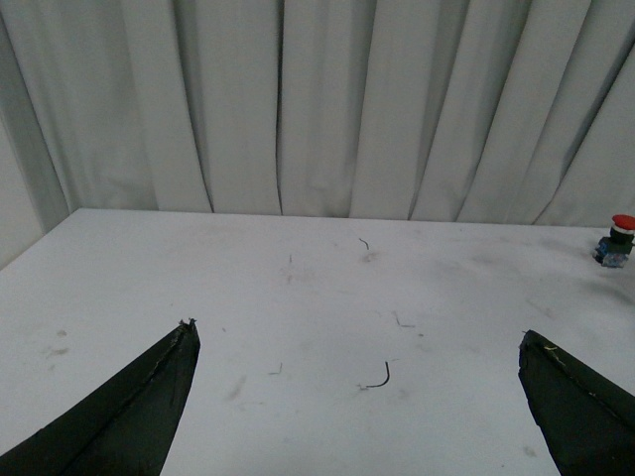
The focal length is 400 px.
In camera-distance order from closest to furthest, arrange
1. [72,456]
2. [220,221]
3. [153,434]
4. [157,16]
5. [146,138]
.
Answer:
[72,456], [153,434], [157,16], [146,138], [220,221]

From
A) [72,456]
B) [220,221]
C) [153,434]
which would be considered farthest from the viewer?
[220,221]

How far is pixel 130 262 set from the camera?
0.57 metres

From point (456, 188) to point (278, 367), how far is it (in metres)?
0.44

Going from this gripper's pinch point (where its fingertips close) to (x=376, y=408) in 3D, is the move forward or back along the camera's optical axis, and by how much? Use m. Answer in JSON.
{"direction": "forward", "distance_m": 0.277}

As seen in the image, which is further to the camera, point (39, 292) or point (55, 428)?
point (39, 292)

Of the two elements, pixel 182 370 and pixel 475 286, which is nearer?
pixel 182 370

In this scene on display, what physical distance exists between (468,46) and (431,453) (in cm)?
49.7

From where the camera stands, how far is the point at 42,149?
0.62 metres

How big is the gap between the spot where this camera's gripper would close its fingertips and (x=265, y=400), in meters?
0.31

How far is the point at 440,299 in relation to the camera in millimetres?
526

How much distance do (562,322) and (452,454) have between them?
0.26 m

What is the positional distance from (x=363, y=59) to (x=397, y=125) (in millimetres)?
107

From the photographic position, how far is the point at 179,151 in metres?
0.62

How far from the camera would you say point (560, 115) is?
1.907 feet

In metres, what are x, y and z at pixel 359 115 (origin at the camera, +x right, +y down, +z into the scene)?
(0.062, -0.192, 0.594)

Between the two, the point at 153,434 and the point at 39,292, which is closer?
the point at 153,434

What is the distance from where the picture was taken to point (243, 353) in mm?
431

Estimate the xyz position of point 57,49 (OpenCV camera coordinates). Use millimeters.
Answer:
(-361, -268, 541)

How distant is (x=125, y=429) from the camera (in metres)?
0.07

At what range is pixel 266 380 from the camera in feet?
1.31

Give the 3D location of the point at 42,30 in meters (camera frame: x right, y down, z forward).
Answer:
(-0.373, -0.288, 0.530)

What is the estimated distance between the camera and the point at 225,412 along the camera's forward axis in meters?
0.37

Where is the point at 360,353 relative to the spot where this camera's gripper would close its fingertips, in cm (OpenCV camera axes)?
(3.8, 10.1, 33.6)

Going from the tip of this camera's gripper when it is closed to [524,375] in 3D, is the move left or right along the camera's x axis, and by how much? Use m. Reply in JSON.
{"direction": "right", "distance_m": 0.043}

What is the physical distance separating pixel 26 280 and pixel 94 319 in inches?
5.80

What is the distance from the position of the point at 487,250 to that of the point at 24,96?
2.439ft
